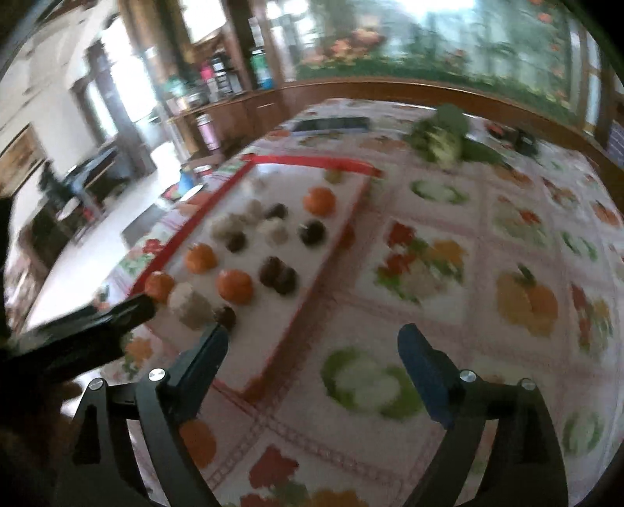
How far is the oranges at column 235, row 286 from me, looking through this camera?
201 millimeters

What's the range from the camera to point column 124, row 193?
2644 millimeters

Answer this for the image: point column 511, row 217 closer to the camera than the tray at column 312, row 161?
yes

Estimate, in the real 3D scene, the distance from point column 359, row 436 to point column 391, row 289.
124 millimeters

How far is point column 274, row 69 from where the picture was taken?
1073 millimeters

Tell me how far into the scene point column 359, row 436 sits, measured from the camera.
130 millimeters

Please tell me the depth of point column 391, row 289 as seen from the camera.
200 millimeters

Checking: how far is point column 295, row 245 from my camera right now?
251 millimeters

